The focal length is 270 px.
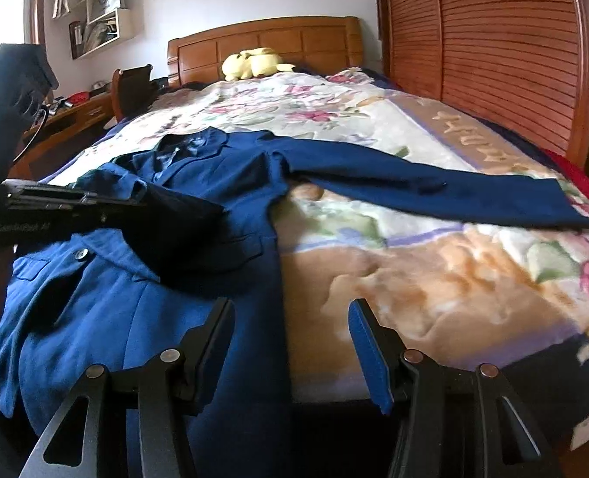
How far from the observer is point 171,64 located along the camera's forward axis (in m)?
1.589

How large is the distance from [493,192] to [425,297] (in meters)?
0.184

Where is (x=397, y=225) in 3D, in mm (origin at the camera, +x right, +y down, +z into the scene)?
(109, -15, 279)

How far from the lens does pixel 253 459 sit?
0.100 m

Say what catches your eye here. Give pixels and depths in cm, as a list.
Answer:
- bed (446, 279): 19.8 cm
- yellow plush toy (257, 64): 142.7 cm
- slatted wooden wardrobe (490, 49): 48.6 cm
- big blue jacket (224, 184): 35.6 cm

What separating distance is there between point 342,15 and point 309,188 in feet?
6.213

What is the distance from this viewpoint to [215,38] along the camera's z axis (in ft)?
4.977

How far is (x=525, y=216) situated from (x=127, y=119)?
1.613m

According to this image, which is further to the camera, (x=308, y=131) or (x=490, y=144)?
(x=308, y=131)

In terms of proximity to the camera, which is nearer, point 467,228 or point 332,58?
point 467,228

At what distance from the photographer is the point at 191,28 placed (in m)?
1.495

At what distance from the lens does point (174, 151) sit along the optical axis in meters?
0.505

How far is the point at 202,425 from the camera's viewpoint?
0.364 ft

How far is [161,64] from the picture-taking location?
1654 mm

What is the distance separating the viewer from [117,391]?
0.061m

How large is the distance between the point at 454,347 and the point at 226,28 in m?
2.141

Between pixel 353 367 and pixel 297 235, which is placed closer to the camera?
pixel 353 367

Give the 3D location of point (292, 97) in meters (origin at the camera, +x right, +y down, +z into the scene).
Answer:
(-0.008, -0.581, 1.029)
